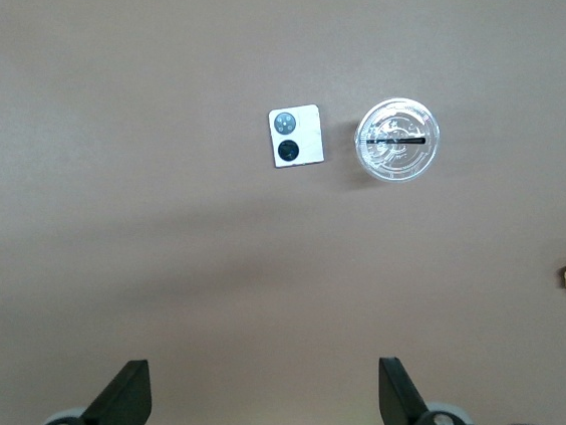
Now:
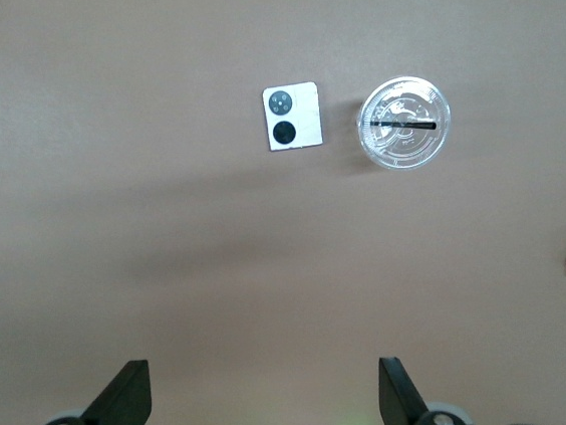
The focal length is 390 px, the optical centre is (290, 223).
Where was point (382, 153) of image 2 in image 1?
[378, 166]
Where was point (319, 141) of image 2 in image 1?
[321, 158]
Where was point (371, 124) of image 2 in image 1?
[368, 141]
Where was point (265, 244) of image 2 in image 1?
[269, 255]
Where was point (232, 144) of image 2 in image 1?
[240, 161]
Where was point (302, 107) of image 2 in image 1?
[305, 127]
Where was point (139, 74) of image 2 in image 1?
[156, 97]
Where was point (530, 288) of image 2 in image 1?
[524, 300]
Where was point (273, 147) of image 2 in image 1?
[278, 164]
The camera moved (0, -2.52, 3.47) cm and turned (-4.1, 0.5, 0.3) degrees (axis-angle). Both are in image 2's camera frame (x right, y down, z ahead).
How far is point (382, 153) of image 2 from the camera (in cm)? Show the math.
Same point in image 1: (378, 166)
Lens distortion: small
With the camera's turn undone = (378, 166) rotated by (4.1, -0.5, -0.3) degrees = (375, 137)
Shift in y = 137 - 153 = -16 px
Pixels from centre = 137 - 223 = -86 px
Depth = (focal length * move down - pixels from centre * move ahead) / shift = (390 * (-2.52) - (-86) * 3.47) / (-16) = (-982.8 - (-298.42)) / (-16) = -684.38 / (-16) = 42.8 cm
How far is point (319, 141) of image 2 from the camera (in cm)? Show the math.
Same point in image 1: (321, 158)
Lens distortion: small
With the camera's turn undone = (321, 158) rotated by (4.1, -0.5, -0.3) degrees = (318, 129)
Shift in y = 129 - 141 = -12 px
Pixels from centre = 129 - 223 = -94 px
Depth = (focal length * move down - pixels from centre * move ahead) / shift = (390 * (-2.52) - (-94) * 3.47) / (-12) = (-982.8 - (-326.18)) / (-12) = -656.62 / (-12) = 54.7 cm
